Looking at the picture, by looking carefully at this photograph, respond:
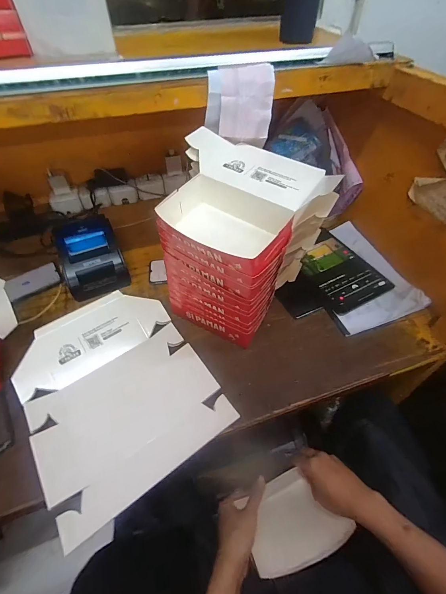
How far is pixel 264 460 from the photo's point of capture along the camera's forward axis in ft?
3.385

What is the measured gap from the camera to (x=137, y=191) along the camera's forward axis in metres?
0.890

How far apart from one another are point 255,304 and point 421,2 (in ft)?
4.784

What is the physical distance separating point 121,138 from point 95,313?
517 millimetres

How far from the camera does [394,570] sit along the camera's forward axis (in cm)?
46.4

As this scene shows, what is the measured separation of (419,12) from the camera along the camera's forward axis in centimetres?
109.1

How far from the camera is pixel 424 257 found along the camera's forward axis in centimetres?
60.7

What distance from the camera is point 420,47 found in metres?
1.200

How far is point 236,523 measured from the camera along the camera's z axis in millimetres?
542

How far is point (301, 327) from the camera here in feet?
2.044

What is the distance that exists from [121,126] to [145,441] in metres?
0.773

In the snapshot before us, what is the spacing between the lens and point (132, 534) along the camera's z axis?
0.941 metres

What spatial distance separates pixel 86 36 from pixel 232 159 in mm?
354

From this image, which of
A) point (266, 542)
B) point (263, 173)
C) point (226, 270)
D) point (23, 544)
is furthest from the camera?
point (23, 544)

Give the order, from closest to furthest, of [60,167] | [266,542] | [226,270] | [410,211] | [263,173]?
[226,270], [263,173], [266,542], [410,211], [60,167]

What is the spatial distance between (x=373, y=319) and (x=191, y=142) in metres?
0.494

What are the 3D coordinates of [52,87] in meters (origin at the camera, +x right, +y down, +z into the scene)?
(-0.252, -0.310, 0.420)

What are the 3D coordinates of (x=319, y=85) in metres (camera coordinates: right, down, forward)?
(0.166, -0.367, 0.489)

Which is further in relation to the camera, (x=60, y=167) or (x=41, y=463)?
(x=60, y=167)

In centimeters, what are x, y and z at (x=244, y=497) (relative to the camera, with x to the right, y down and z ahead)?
(3.9, 36.2, 58.0)

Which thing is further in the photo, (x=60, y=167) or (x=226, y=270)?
(x=60, y=167)

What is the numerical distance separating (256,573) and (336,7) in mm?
1292
